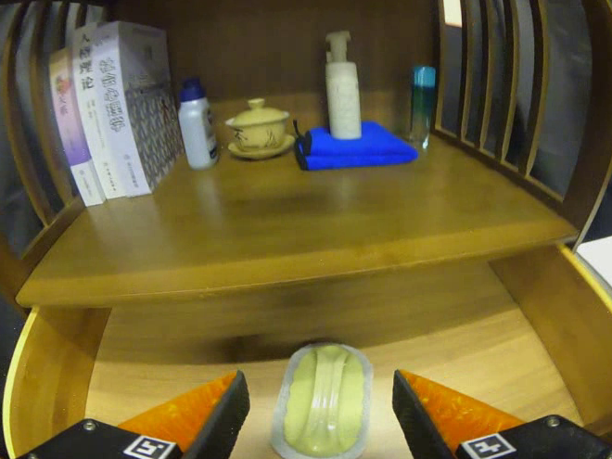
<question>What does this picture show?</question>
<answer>A gripper with orange and black fingers reaches toward a pale green object in an open wooden drawer, below a shelf holding books, bottles, a lidded cup and a blue cloth.</answer>
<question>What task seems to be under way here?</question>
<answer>The gripper seems to be either picking up the pale green item or putting it in the drawer.</answer>
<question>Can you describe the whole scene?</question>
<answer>A wooden shelf with slatted sides holds upright books on the left, a white bottle with a dark cap, a yellowish lidded cup on a saucer, a white pump bottle on a folded blue cloth, and a teal-capped bottle on the right. Below it, a wooden drawer is pulled open with a pale green, light-rimmed object inside. Two orange and black gripper fingers come in from the bottom edge, on either side of that object.</answer>
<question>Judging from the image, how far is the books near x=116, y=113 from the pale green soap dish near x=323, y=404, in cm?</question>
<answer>37.3</answer>
